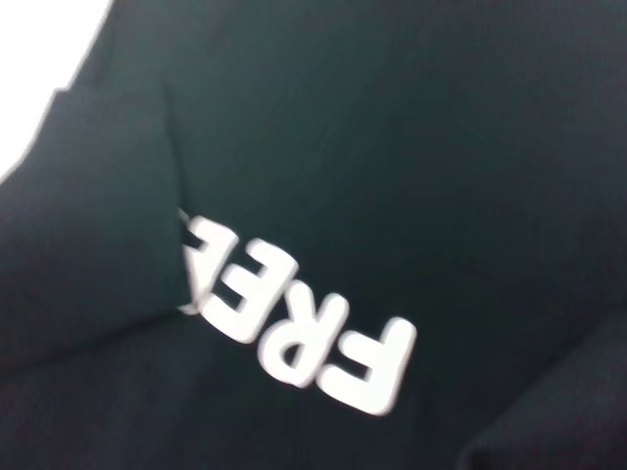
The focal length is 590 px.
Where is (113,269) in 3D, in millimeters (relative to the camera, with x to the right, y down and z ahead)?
(-122, 20, 354)

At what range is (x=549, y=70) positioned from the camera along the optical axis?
0.347 meters

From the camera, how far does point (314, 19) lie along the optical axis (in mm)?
418

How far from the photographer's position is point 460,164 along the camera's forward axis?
0.330 m

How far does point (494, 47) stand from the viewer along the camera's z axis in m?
0.366

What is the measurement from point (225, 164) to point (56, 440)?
0.181 m

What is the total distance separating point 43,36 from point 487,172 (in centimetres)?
37.9

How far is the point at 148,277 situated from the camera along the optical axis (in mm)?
345

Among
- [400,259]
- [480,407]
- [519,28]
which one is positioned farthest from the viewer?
[519,28]

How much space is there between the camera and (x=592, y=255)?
11.25 inches

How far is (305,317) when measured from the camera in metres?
0.308

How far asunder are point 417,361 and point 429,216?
0.263ft

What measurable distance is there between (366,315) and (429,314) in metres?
0.031

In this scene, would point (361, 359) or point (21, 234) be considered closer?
point (361, 359)

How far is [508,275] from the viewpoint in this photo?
29.1cm

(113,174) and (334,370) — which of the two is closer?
(334,370)

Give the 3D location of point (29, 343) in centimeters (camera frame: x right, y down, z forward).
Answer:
(-16.6, 6.1, 34.4)

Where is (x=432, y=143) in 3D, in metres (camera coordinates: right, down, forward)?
(0.065, -0.054, 0.342)

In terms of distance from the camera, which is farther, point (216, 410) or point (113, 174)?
point (113, 174)

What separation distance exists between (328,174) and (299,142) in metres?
0.033

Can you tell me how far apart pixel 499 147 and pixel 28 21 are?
408 mm

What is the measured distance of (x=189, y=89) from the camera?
0.414 m

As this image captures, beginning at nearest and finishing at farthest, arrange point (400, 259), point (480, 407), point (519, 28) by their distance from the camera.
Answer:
point (480, 407) < point (400, 259) < point (519, 28)
